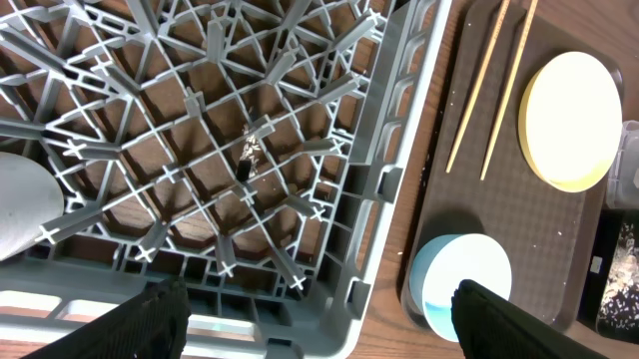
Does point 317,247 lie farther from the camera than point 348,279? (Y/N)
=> Y
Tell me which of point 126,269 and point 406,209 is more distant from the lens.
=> point 406,209
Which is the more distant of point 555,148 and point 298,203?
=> point 555,148
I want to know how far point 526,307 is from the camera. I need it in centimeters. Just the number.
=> 44.4
